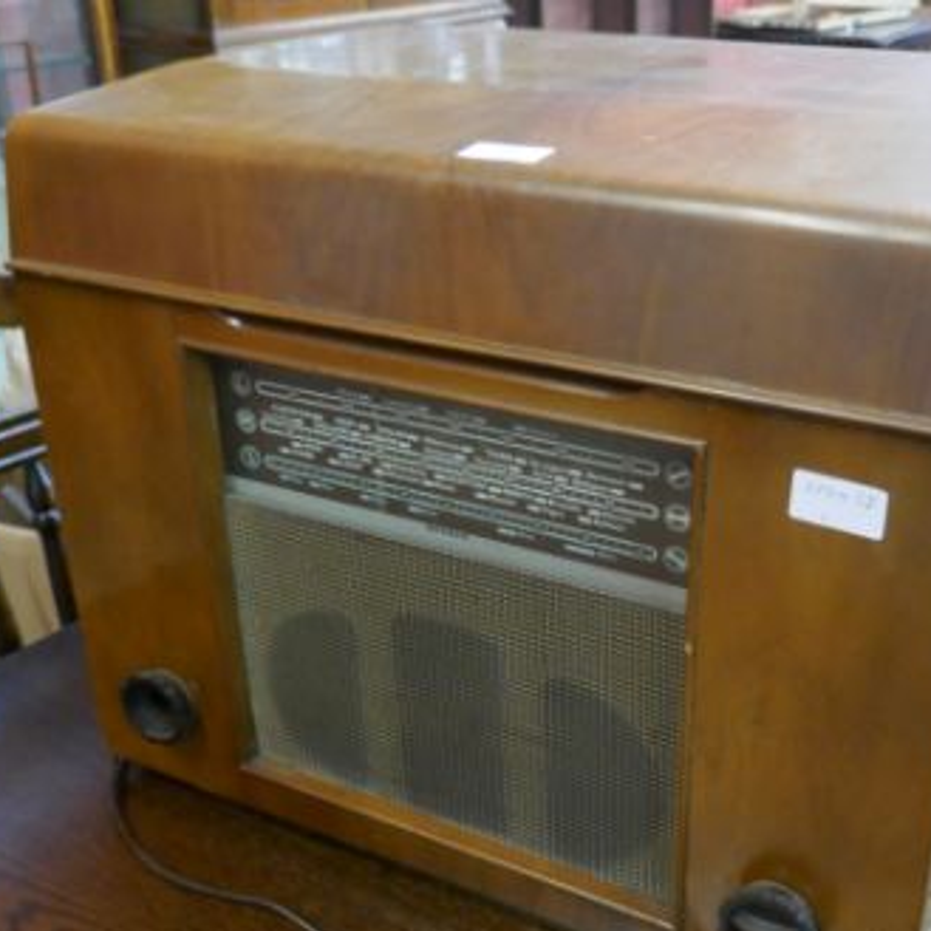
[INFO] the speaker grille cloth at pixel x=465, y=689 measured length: 9.8 inches
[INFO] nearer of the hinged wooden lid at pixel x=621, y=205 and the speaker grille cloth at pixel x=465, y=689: The hinged wooden lid
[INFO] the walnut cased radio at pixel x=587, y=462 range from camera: 32.5 inches
